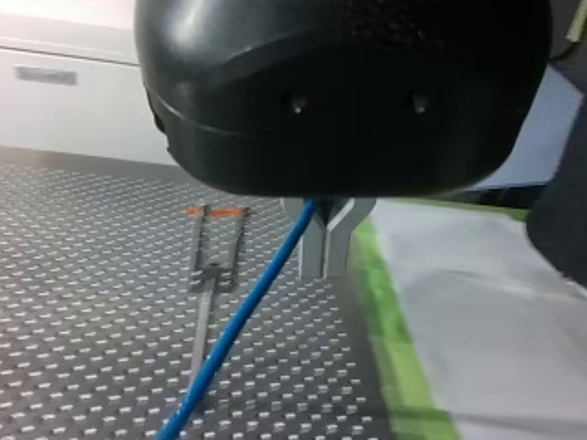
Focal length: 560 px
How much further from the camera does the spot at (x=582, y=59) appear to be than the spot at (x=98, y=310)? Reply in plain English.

I'd say 62.2 cm.

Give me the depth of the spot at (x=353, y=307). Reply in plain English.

Looks like 55.4 cm.

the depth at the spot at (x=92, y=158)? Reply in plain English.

About 77.0 cm.

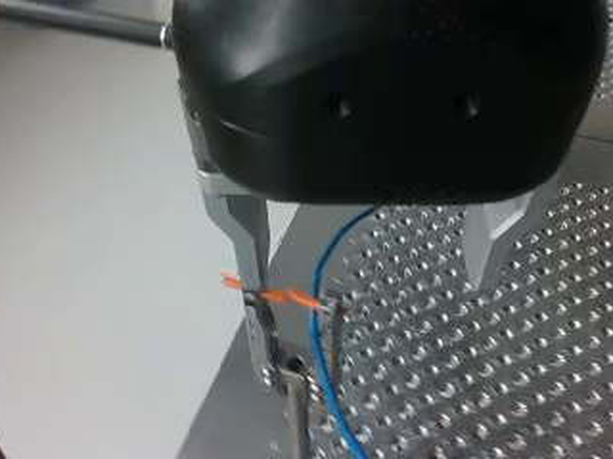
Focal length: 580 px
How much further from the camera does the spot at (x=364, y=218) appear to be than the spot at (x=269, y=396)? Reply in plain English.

I'd say 10.1 cm.

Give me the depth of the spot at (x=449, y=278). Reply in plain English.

Looks like 39.2 cm.

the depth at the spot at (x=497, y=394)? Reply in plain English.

About 32.9 cm.

